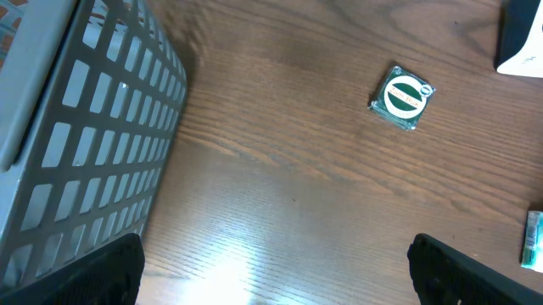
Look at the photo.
How far into the scene is the grey slatted basket, counting from the camera? Report lengths in inches. Around 7.2 in.
Please work out how wide the green-and-white round label is. Report lengths in inches. Approximately 2.2 in.
Checking: how far is the green-and-white round label from my camera right now? Report lengths in inches. 14.1 in.
